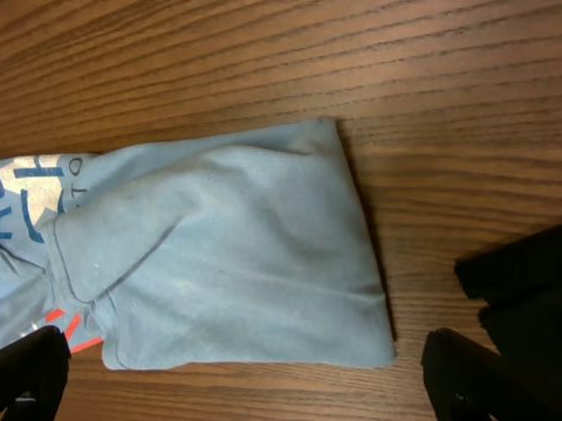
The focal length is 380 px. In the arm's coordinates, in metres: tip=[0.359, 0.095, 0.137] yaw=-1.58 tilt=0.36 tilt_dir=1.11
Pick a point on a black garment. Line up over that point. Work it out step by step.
Black garment: pixel (548, 280)
Where the gripper would land: (320, 212)
Gap right in the image ≈ 0.116 m
Gap up in the image ≈ -0.028 m
Image right, in the arm's axes = (cos(yaw), sin(yaw)) = (cos(-1.58), sin(-1.58)) = (-0.009, -1.000)
Image up, in the arm's axes = (-sin(yaw), cos(yaw)) = (1.000, -0.009)
Move = gap right × image right + gap up × image up = 0.116 × (-0.009, -1.000) + (-0.028) × (1.000, -0.009) = (-0.029, -0.116) m
Target = tip + move = (0.359, 0.095) + (-0.029, -0.116) = (0.330, -0.021) m
Distance to move = √((-0.029)² + (-0.116)²) = 0.120 m
Lined up before the move (within 0.02 m)? 0.120 ≥ 0.02, so no
